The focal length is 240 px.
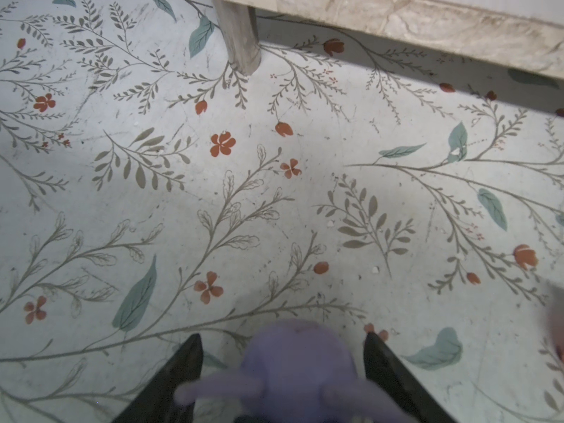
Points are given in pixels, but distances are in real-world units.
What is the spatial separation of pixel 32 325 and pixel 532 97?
309 mm

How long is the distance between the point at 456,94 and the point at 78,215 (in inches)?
9.46

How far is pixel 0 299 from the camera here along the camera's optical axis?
121 mm

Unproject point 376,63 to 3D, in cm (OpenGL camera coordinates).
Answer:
(6.6, 9.6, -16.4)

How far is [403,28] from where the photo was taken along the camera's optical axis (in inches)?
3.81

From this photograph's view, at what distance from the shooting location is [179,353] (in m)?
0.08

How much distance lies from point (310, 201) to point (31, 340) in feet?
0.50

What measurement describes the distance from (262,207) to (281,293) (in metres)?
0.04

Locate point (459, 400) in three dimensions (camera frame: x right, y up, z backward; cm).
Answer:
(7.7, -7.7, -10.3)

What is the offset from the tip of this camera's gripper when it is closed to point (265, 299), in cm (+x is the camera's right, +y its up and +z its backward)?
(-0.7, 1.0, -2.4)

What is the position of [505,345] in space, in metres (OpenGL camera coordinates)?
(0.103, -0.058, -0.109)

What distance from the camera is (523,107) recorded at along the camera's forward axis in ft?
0.49

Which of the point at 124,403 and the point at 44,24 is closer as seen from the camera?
the point at 124,403

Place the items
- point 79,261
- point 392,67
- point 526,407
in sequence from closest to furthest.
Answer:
point 526,407 < point 79,261 < point 392,67

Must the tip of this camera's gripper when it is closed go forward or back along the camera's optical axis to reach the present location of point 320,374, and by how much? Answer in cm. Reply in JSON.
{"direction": "back", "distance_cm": 2.9}

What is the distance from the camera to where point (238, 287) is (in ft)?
0.39

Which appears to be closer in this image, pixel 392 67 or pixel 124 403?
pixel 124 403

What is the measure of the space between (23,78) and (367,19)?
0.755 ft

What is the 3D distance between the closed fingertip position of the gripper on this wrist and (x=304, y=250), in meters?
0.05

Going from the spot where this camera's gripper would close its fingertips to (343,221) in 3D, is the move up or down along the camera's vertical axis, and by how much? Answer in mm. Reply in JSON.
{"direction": "up", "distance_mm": 46}

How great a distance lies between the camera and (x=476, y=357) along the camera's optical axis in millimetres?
108

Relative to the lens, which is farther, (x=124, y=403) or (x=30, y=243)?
(x=30, y=243)

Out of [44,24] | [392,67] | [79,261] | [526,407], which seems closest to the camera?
[526,407]

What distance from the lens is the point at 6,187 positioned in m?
0.14

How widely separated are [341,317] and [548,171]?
0.469 feet

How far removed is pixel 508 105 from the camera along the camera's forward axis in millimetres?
150

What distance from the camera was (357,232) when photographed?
5.00 inches
